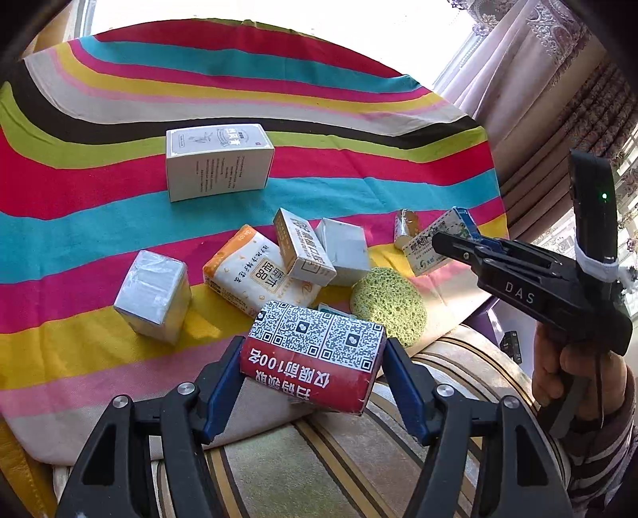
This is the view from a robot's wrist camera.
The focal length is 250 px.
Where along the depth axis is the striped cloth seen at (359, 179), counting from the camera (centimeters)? 31.4 centimetres
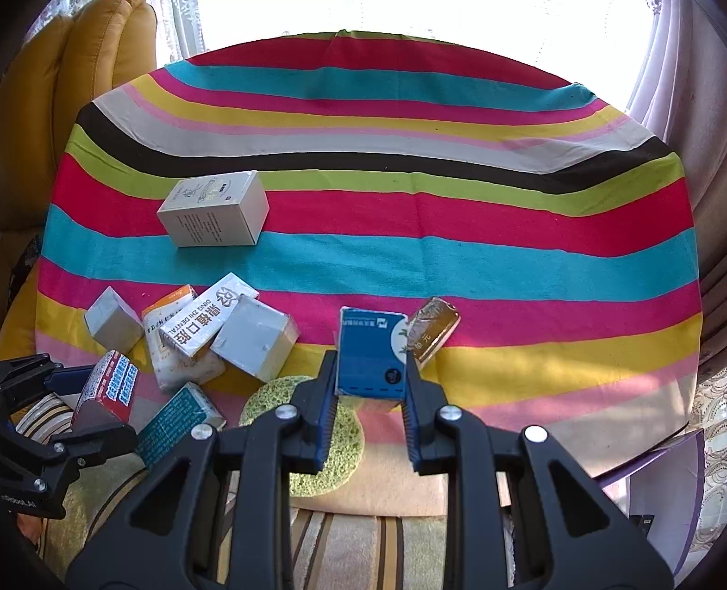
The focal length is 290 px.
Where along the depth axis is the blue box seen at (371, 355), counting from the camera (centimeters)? 9.6 centimetres
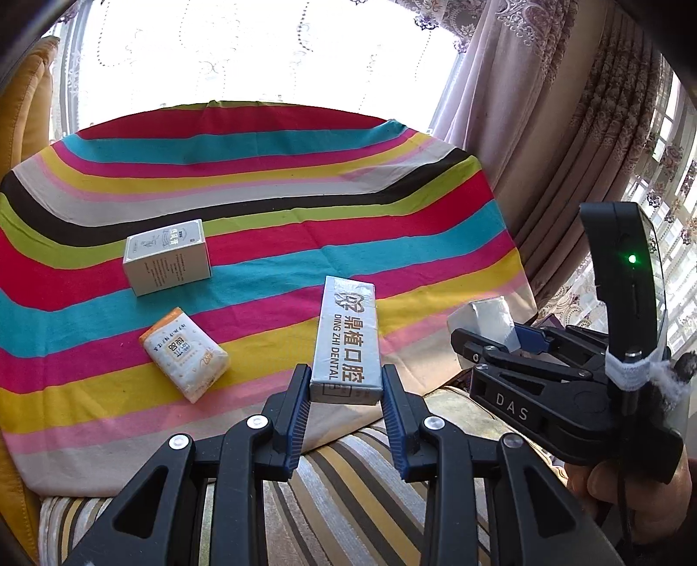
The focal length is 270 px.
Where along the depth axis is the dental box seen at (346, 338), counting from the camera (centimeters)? 12.6 centimetres
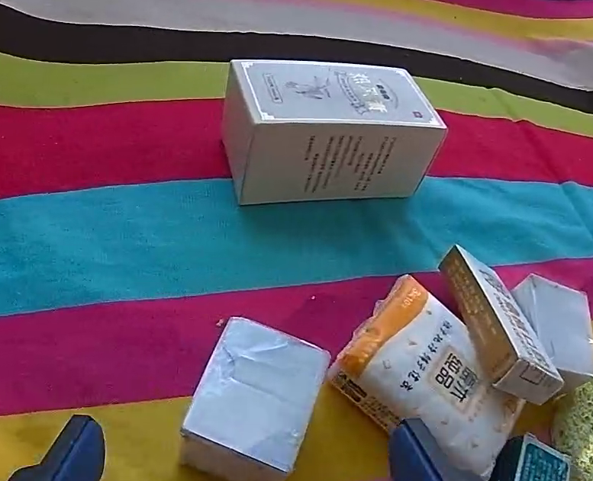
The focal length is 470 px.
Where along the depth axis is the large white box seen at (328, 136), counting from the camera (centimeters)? 19.9 centimetres
